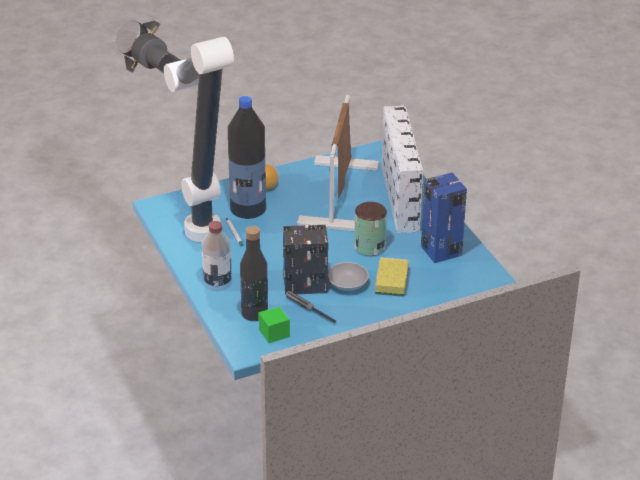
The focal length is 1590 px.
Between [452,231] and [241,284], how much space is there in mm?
521

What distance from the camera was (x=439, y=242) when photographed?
3659mm

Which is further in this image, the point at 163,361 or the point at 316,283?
the point at 163,361

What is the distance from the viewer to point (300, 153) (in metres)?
5.16

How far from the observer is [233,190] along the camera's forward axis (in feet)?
12.45

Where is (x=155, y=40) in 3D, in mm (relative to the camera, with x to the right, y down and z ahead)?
(-388, -471, 3757)

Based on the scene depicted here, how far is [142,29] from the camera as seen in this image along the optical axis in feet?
12.53

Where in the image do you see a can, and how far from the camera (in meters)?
(370, 228), 3.660 meters

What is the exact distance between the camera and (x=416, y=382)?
10.994 feet

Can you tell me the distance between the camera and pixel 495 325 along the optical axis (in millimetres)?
3353

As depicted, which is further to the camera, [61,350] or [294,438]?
[61,350]

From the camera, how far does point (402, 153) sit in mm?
3733

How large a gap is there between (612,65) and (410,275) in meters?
2.23

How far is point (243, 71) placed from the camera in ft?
18.26

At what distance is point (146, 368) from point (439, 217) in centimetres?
110.6

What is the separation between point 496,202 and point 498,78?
2.428 ft

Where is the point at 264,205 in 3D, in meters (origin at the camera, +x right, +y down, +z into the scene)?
(-0.134, -0.083, 3.836)

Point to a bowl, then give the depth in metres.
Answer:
(348, 276), 3.646 metres
